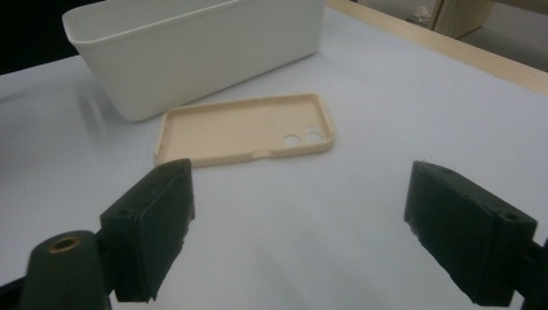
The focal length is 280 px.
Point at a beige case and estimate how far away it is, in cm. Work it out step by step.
Location: (246, 129)
Edge pixels: (159, 141), (330, 120)
Size in pixels = √((330 - 159)² + (141 - 120)²) = 172 px
Actual size ≈ 17.1 cm
Distance from the camera = focal length · actual size / size in pixels = 280 · 17.1 / 172 = 27.8 cm
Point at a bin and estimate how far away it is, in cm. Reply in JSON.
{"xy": [194, 52], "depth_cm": 28.1}
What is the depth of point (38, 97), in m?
0.35
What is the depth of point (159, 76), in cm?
27.7
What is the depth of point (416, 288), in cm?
17.7
